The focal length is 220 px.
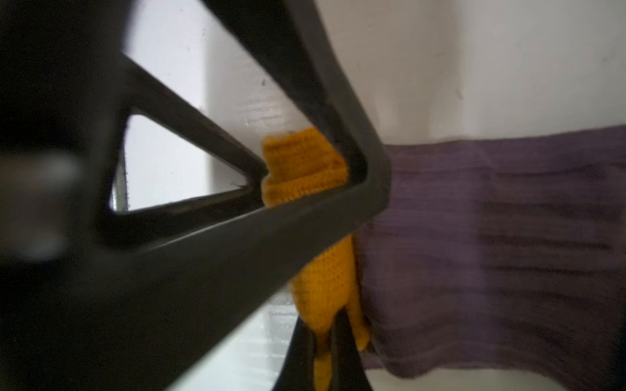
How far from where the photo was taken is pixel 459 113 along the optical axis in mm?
91

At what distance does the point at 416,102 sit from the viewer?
95mm

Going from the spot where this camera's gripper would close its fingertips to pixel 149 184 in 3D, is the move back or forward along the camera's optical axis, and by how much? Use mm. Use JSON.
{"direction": "forward", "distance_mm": 39}

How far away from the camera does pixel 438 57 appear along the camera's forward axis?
93 millimetres

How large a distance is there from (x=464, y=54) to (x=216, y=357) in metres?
0.19

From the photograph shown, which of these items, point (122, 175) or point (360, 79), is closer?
point (360, 79)

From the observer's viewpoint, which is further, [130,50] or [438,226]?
[130,50]

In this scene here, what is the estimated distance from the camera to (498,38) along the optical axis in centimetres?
8.7

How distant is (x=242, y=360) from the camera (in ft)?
0.39

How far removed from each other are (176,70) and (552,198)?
0.19 m

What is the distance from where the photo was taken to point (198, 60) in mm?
124

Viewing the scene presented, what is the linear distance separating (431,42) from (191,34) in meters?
0.13

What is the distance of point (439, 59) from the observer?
0.305 feet

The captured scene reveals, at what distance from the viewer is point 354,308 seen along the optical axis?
0.286ft

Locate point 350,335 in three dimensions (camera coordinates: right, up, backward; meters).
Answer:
(0.010, -0.045, -0.073)

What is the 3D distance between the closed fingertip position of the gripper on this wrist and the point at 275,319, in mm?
31

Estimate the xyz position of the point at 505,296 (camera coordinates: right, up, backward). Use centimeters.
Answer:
(7.1, -3.8, -8.4)

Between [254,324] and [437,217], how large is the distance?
10.4 centimetres

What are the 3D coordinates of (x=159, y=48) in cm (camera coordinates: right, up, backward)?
(-9.5, 7.9, -13.1)

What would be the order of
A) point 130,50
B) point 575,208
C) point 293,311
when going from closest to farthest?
1. point 575,208
2. point 293,311
3. point 130,50

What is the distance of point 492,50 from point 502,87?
14mm

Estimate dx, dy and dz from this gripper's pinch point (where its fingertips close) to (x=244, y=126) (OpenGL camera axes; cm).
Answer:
(-3.9, 8.2, -2.3)

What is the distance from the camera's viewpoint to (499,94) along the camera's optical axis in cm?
8.8

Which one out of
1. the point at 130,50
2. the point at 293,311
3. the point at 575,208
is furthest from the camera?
the point at 130,50

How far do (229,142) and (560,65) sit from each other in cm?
13.1

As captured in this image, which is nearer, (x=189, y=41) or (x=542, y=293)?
(x=542, y=293)

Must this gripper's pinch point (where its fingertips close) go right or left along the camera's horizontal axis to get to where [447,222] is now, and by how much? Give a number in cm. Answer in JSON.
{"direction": "right", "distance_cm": 5.2}
